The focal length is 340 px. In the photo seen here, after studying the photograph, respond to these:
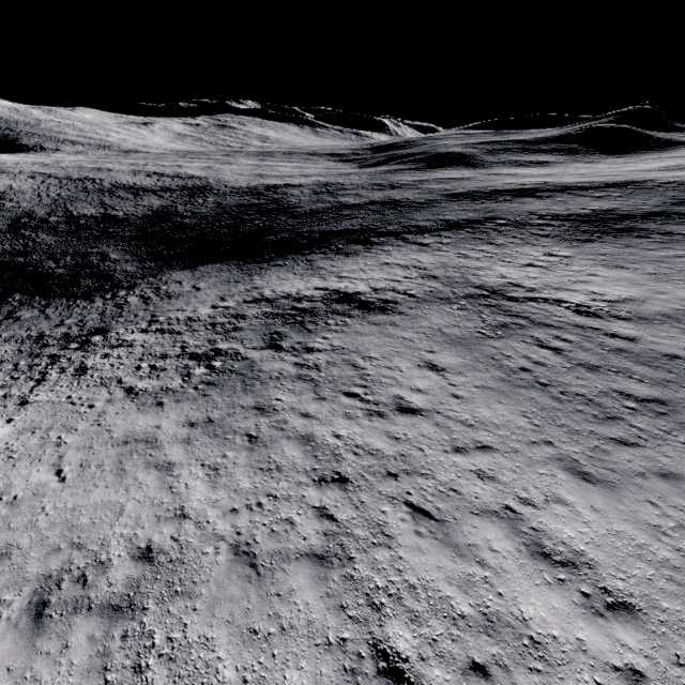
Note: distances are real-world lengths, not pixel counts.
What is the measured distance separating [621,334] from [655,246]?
53.1ft

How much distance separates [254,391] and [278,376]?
1336mm

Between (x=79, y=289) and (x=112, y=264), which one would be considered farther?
(x=112, y=264)

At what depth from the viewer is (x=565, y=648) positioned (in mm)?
5492

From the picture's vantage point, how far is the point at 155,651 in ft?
19.8

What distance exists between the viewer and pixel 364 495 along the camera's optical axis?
28.4ft

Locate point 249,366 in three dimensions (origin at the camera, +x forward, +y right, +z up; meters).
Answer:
(16.31, -4.41, -1.15)

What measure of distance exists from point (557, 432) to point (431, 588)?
19.6ft

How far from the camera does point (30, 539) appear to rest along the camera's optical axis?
859 cm

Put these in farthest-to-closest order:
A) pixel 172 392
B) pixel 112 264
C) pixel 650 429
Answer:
pixel 112 264
pixel 172 392
pixel 650 429

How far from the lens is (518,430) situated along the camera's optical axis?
1012cm

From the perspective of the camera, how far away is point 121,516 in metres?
8.95

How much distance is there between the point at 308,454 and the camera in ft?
33.6

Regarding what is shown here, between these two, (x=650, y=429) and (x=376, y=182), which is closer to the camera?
(x=650, y=429)

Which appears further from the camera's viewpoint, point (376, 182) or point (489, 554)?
point (376, 182)

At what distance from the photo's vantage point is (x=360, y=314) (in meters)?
20.3

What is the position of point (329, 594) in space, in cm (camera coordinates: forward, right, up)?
(659, -26, -485)

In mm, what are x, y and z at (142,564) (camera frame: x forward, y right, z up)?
(7617, -4439, -4939)

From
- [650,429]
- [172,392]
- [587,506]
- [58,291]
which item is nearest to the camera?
[587,506]

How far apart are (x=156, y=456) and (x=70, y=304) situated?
108 ft

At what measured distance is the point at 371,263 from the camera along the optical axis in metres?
29.6

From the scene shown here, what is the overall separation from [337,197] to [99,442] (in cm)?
5464

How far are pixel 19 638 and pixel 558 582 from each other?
10.2 meters
